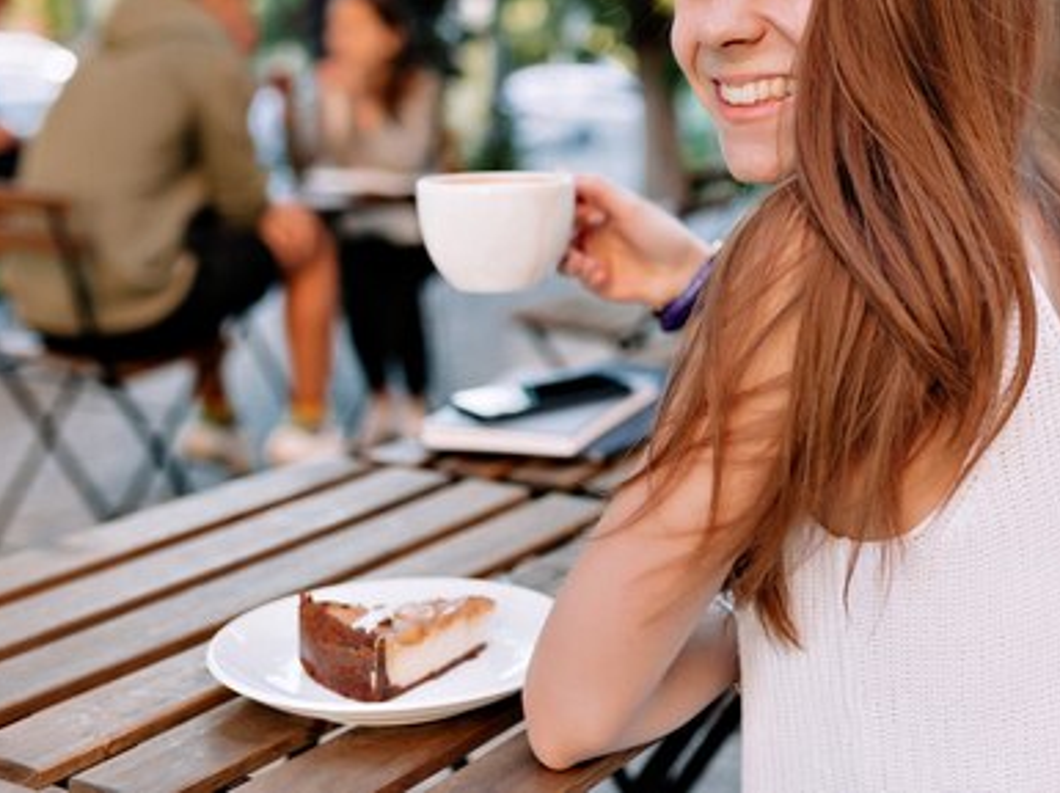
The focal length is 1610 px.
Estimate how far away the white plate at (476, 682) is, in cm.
154.0
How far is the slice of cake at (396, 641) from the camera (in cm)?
148.1
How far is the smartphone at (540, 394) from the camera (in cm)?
255.7
